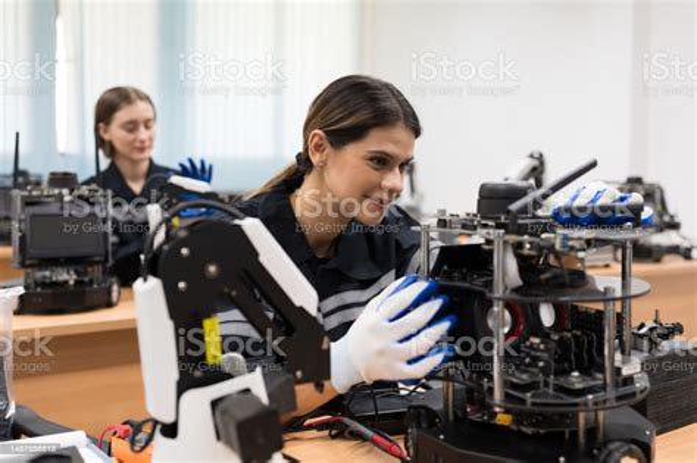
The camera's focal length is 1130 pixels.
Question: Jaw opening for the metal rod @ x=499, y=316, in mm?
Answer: Somewhere near 12 mm.

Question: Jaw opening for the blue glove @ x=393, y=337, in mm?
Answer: Somewhere near 112 mm.

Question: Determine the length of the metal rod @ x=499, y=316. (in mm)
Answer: 203 mm end to end.

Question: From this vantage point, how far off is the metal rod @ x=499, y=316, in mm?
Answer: Estimated at 1268 mm.

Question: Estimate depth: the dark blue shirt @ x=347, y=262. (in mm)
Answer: It's roughly 1872 mm from the lens.

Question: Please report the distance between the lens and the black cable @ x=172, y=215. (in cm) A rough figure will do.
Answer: Its depth is about 123 cm.

